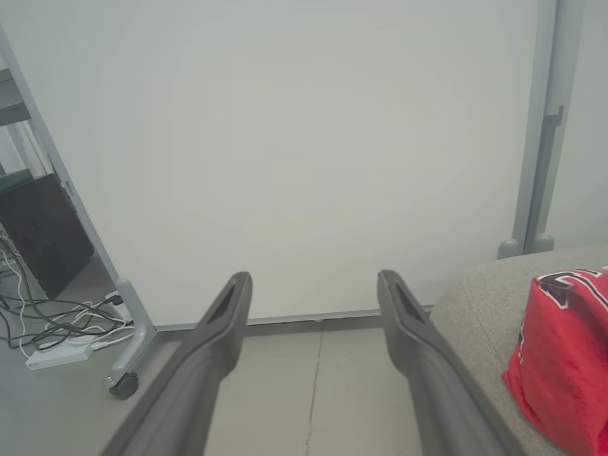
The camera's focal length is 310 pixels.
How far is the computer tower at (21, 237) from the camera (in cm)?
124.0
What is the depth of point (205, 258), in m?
0.774
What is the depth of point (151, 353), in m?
0.912
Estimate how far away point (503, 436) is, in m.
0.056
